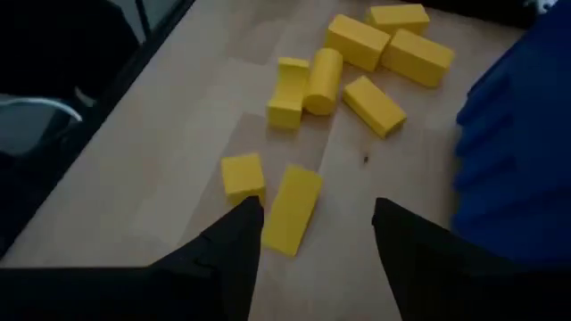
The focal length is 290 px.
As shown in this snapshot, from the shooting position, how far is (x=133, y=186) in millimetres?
238

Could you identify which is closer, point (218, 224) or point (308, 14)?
point (218, 224)

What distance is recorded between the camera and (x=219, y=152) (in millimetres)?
258

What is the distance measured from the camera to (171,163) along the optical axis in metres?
0.250

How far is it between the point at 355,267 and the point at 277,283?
0.061 meters

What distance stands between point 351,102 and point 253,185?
0.428ft

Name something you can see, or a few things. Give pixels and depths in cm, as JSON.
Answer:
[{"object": "block", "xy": [291, 209], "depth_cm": 22.1}]

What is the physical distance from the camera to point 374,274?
0.220 m

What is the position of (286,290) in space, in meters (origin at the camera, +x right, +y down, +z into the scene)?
(-0.001, 0.094, 0.211)

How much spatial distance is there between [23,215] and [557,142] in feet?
1.134

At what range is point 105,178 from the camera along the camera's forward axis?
0.240 m

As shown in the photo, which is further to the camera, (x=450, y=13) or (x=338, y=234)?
(x=450, y=13)

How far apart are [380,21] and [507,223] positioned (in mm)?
228

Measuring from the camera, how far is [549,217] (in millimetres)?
132

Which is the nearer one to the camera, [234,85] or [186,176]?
[186,176]

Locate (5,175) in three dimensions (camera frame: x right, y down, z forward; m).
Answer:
(-0.217, 0.011, 0.220)

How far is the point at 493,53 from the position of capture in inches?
13.42

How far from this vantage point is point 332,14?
35.4 cm
